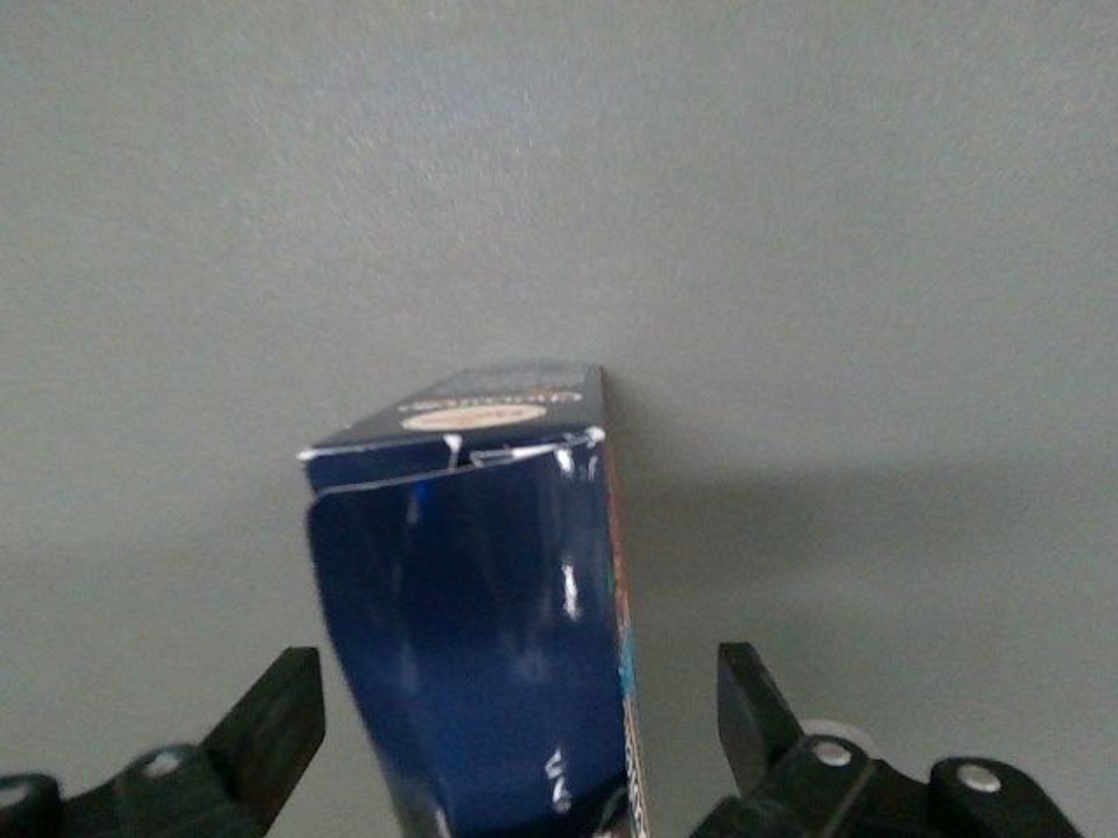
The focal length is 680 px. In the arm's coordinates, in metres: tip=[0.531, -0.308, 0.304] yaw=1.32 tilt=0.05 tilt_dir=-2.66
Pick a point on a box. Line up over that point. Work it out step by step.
Box: pixel (463, 515)
Spot straight below the gripper: (513, 644)
Offset right in the image ≈ -0.001 m
Offset up in the image ≈ 0.047 m
Image right, in the arm's axes = (cos(yaw), sin(yaw)) = (cos(1.32), sin(1.32)) = (0.248, 0.969)
Image up, in the arm's axes = (-sin(yaw), cos(yaw)) = (-0.969, 0.248)
Move = offset right × image right + offset up × image up = -0.001 × (0.248, 0.969) + 0.047 × (-0.969, 0.248) = (-0.046, 0.011) m
Goal = tip + move = (0.531, -0.308) + (-0.046, 0.011) = (0.485, -0.297) m
Distance to move = √((-0.046)² + 0.011²) = 0.047 m
Lined up before moving (within 0.02 m)? 0.047 ≥ 0.02, so no
